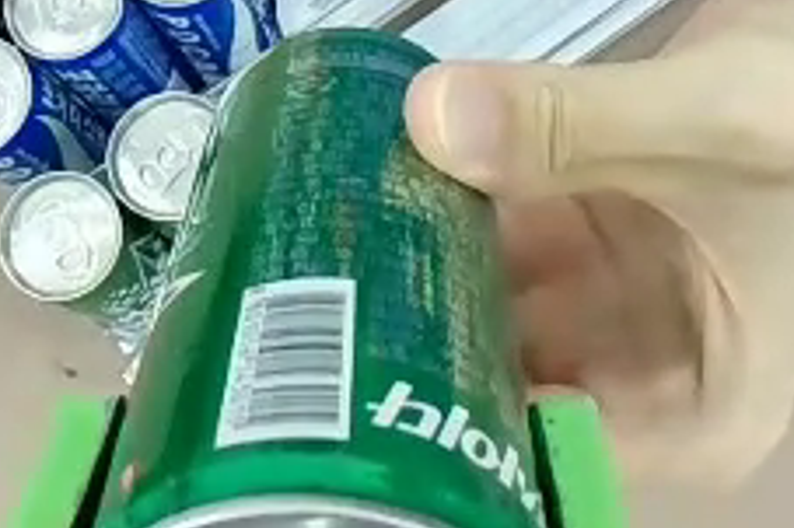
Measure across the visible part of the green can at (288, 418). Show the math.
Real span ≈ 4.2 cm
Opposite edges: (137, 379), (537, 483)
Apparent span = √((537 − 137)² + (483 − 379)²) = 413 px
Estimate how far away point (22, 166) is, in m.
0.528
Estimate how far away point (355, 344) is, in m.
0.122
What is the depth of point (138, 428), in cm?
12.3
